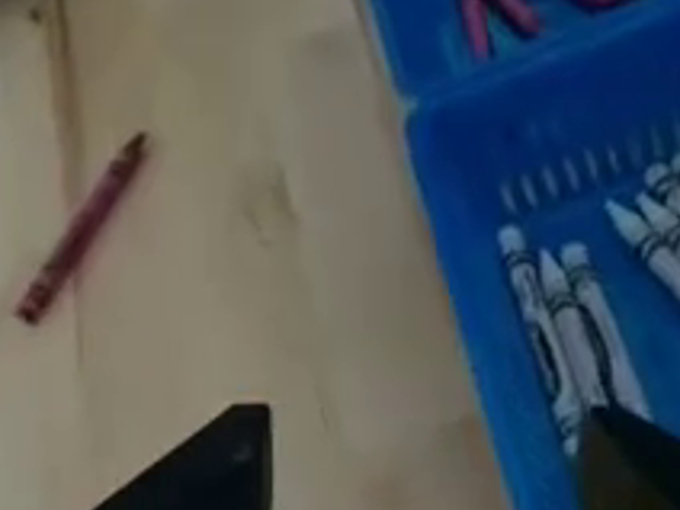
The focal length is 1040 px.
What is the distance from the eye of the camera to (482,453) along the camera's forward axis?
0.304m

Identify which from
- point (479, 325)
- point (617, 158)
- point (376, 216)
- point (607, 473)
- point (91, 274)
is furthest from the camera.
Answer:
point (91, 274)

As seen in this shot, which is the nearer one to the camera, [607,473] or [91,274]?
[607,473]

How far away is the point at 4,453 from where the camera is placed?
14.61 inches

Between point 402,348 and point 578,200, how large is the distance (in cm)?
7.4

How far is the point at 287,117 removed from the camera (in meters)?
0.414

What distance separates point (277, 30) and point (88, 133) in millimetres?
93

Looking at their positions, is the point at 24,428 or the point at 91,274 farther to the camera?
the point at 91,274

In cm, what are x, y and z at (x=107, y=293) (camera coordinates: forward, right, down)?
(39.6, -8.9, 1.5)

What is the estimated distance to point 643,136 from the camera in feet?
1.059

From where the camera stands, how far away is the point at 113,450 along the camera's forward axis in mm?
354

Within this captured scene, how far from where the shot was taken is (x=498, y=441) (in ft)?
0.798

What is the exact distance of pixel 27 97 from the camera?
48.3 cm

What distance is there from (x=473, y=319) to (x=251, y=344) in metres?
0.113

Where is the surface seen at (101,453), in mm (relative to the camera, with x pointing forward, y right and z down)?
(355, -82, 68)

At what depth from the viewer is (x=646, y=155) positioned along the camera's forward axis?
1.076 feet

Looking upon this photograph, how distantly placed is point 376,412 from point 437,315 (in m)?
0.037

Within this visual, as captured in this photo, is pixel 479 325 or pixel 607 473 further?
pixel 479 325

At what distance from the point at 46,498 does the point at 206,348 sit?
0.245 feet

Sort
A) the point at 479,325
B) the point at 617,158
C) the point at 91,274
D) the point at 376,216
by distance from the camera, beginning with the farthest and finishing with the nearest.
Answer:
the point at 91,274 > the point at 376,216 > the point at 617,158 > the point at 479,325

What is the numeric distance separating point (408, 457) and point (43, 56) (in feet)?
0.953

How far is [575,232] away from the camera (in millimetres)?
329

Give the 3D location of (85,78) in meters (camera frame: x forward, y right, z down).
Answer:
(0.475, -0.116, -0.080)
